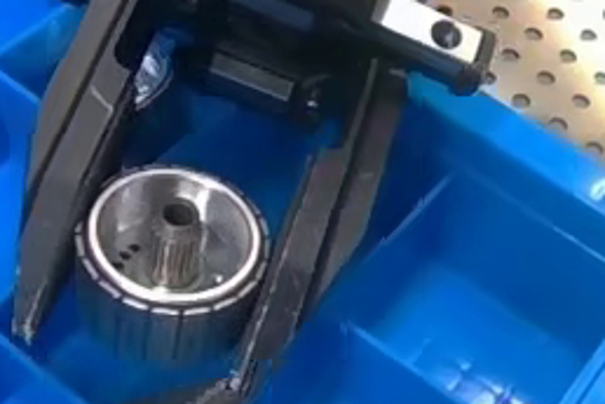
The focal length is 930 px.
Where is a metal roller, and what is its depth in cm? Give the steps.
Location: (174, 245)
Opposite edges: (172, 167), (172, 362)
Size in the image = 362 − 167 = 195 px
Physical size ≈ 3.8 cm
Distance from the camera = focal length × physical size ÷ size in the image = 930 × 3.8 ÷ 195 = 18.1 cm
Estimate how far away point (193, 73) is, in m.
0.213
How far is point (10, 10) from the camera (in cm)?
27.4
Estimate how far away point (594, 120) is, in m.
0.304
